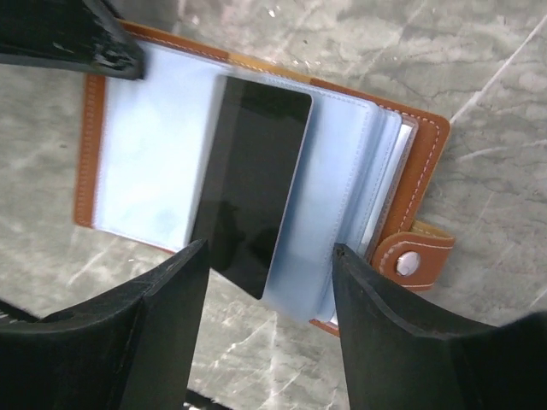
- Camera-to-spot at 290,301 range?
- About 17.1 centimetres
- Camera-to-spot at 184,160 range?
- About 17.4 centimetres
- Camera-to-spot at 178,154 range?
- About 17.4 centimetres
- Camera-to-spot at 475,142 range?
- About 15.0 centimetres
- Camera-to-spot at 414,59 range?
- About 14.9 centimetres
